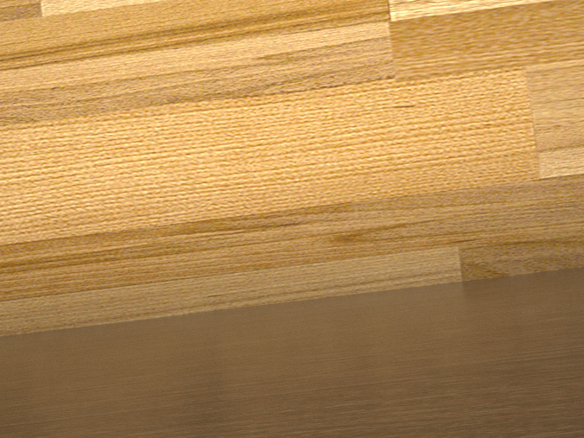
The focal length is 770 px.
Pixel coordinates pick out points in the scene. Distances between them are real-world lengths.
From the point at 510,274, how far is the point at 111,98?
0.71 metres

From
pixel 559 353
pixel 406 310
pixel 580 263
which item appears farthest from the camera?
pixel 580 263

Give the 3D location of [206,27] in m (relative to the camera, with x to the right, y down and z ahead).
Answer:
(-0.14, -0.32, 1.26)

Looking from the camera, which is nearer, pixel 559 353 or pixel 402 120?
pixel 559 353

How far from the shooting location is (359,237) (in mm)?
1251

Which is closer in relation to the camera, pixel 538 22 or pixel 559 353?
pixel 559 353

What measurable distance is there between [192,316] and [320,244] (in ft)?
0.78

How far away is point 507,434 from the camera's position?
1.22 feet

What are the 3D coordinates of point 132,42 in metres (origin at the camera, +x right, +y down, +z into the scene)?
(-0.26, -0.29, 1.26)

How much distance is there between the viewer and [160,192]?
4.12 feet

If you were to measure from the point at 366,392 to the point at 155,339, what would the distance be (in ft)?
1.65

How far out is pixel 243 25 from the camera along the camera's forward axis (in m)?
1.26

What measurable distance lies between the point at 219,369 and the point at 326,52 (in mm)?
726

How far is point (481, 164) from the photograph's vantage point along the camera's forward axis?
1.25 metres

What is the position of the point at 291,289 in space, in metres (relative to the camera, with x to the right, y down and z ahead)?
(0.00, 0.12, 1.25)

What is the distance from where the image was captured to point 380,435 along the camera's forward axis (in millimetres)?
397

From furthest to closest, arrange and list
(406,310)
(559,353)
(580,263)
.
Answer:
(580,263) → (406,310) → (559,353)

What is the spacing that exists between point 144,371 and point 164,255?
0.56 meters

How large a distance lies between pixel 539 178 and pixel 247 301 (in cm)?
52

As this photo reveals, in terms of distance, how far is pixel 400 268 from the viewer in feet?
4.10

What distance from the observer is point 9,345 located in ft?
3.59

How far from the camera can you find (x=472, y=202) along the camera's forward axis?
125 cm
